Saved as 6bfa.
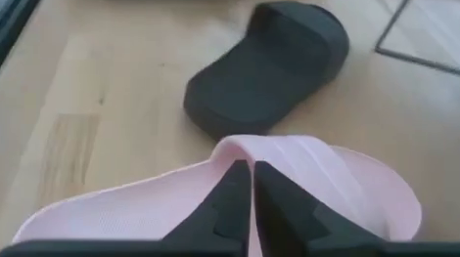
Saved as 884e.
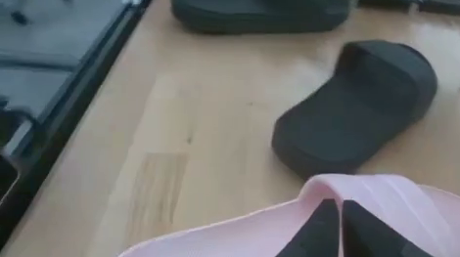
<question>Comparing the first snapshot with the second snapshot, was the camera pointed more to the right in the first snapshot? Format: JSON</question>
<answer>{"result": "yes"}</answer>
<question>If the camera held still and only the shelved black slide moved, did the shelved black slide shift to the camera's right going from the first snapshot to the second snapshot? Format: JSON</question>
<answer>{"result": "yes"}</answer>
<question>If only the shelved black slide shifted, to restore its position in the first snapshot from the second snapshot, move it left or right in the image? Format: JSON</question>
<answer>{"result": "left"}</answer>
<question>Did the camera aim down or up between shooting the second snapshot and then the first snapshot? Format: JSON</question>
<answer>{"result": "down"}</answer>
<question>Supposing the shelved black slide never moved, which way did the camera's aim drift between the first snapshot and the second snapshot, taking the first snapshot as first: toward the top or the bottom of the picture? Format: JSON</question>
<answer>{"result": "the top"}</answer>
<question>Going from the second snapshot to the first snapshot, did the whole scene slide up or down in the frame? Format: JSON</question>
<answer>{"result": "up"}</answer>
